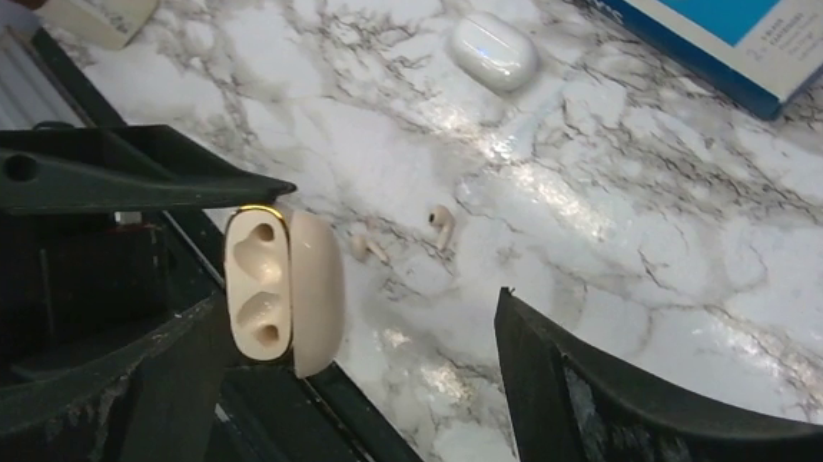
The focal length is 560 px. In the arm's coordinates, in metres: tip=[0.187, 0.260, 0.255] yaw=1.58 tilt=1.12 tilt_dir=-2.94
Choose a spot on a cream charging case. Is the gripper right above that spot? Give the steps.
Cream charging case: at (282, 256)
Where the gripper would land: (512, 335)
Gap right in the image ≈ -0.033 m
Gap up in the image ≈ 0.019 m
Image right, in the arm's axes = (cos(yaw), sin(yaw)) = (cos(1.58), sin(1.58)) = (-0.009, 1.000)
Image up, in the arm's axes = (-sin(yaw), cos(yaw)) = (-1.000, -0.009)
Move = gap right × image right + gap up × image up = -0.033 × (-0.009, 1.000) + 0.019 × (-1.000, -0.009) = (-0.019, -0.033) m
Goal = tip + move = (0.187, 0.260) + (-0.019, -0.033) = (0.168, 0.227) m
Length of the move = √((-0.019)² + (-0.033)²) = 0.038 m
Lined up (within 0.02 m)? 0.038 ≥ 0.02, so no
